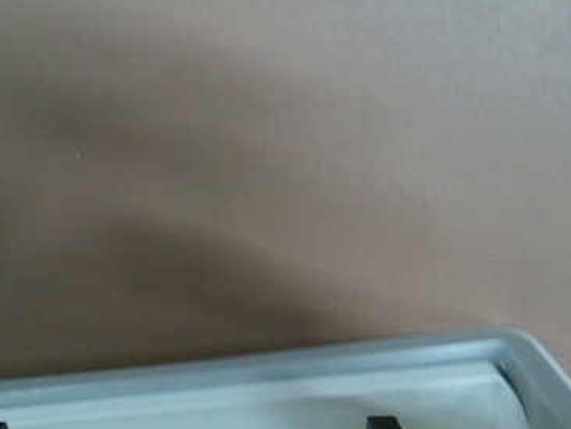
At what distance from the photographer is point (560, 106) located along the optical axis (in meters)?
0.23

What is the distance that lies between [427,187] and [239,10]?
0.318 ft

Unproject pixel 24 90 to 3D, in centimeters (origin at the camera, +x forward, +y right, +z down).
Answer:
(22.4, -10.0, -4.8)

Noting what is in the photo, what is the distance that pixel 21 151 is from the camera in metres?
0.23

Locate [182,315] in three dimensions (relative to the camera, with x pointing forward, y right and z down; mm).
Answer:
(257, -44, 43)

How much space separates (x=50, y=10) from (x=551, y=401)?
0.716 ft

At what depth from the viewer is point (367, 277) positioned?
9.89 inches

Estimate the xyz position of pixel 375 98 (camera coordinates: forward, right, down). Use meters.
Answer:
(0.226, 0.033, -0.043)

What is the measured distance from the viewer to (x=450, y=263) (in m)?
0.25

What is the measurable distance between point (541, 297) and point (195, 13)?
17.6 cm

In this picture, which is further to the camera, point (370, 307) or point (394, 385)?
point (370, 307)

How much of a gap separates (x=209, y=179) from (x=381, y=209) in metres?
0.07

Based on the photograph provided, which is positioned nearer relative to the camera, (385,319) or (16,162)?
(16,162)

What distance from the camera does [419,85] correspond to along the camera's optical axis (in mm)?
225

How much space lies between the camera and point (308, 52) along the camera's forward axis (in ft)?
0.72

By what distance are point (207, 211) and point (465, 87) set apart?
10.7 cm

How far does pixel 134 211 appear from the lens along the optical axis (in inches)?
9.49

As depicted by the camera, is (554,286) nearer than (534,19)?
No

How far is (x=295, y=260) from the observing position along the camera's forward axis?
24.8 centimetres

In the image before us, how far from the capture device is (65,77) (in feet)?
0.73

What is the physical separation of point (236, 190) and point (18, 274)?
10.1cm
